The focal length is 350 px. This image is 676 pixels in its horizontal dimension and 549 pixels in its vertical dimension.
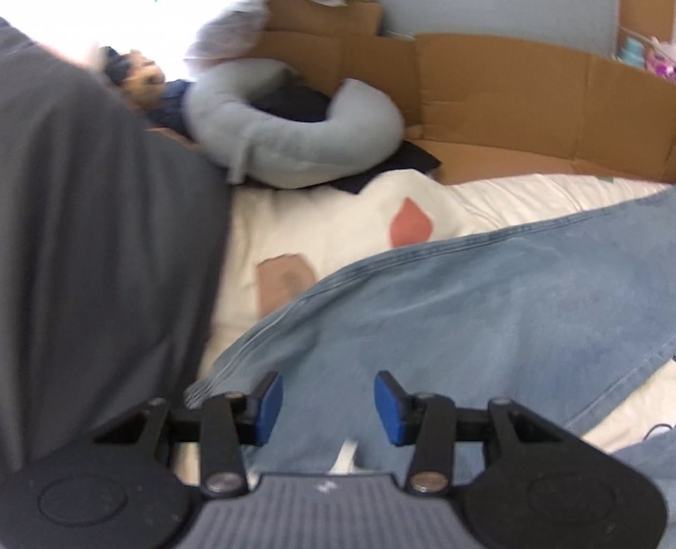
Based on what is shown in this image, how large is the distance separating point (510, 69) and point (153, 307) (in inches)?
25.56

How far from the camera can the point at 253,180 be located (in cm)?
49.6

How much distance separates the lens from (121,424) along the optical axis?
76 millimetres

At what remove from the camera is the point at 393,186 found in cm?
44.7

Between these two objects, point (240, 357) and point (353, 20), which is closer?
point (240, 357)

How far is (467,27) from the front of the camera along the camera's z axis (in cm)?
45.1

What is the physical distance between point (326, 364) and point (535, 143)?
0.571 meters

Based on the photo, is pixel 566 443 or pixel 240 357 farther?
pixel 240 357

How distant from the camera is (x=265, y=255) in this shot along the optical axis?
1.406ft

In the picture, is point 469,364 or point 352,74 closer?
point 469,364

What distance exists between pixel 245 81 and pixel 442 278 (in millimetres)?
404

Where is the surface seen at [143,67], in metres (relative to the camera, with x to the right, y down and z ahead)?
(-0.327, -0.360, 0.451)

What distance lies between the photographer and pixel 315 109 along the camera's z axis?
18.80 inches

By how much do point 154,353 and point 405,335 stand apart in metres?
0.285

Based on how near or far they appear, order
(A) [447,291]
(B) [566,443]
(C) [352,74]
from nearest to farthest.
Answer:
1. (B) [566,443]
2. (A) [447,291]
3. (C) [352,74]

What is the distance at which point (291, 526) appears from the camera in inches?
1.85

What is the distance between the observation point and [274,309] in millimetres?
394

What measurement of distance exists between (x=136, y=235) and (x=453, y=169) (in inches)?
19.09

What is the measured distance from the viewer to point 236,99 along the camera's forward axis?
42.5cm

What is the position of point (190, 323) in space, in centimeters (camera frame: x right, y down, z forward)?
(-17.9, 5.8, 39.4)

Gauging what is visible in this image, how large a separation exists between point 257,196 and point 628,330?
20.89 inches

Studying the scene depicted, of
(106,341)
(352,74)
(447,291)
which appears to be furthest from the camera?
(352,74)

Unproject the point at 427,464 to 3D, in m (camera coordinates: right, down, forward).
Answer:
(0.019, 0.040, 0.065)
